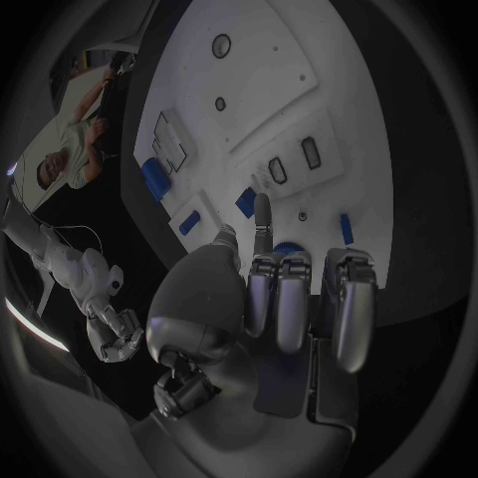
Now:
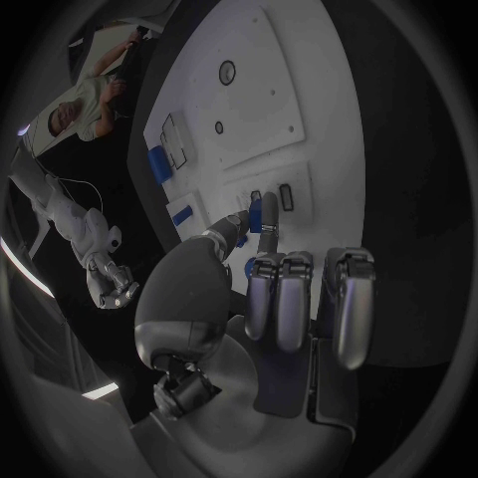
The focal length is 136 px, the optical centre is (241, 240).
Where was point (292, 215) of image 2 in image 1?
[320, 171]
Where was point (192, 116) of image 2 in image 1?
[186, 107]
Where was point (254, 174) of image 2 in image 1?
[269, 140]
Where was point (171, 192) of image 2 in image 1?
[172, 206]
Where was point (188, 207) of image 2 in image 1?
[194, 212]
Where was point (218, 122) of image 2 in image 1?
[219, 99]
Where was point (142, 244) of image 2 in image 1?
[150, 279]
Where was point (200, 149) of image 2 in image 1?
[200, 140]
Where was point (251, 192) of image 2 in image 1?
[268, 162]
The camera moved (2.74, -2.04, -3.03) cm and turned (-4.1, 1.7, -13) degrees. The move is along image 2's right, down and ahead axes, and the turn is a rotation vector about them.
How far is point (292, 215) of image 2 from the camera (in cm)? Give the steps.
Match in image 1: (320, 171)
Lens distortion: too large to triangulate
Depth ≈ 13.8 cm
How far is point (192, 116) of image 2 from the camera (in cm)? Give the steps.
Match in image 1: (186, 107)
Lens distortion: too large to triangulate
Depth ≈ 15.6 cm
